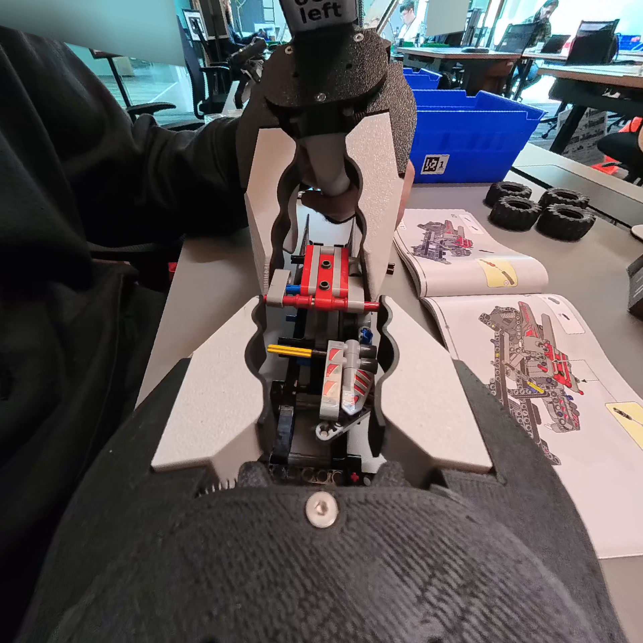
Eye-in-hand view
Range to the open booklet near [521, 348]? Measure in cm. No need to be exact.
22
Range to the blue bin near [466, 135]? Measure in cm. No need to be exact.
42
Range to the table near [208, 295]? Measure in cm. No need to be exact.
26
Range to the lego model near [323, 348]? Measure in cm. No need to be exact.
14
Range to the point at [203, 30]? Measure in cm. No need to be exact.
277
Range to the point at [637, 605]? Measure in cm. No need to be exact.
12
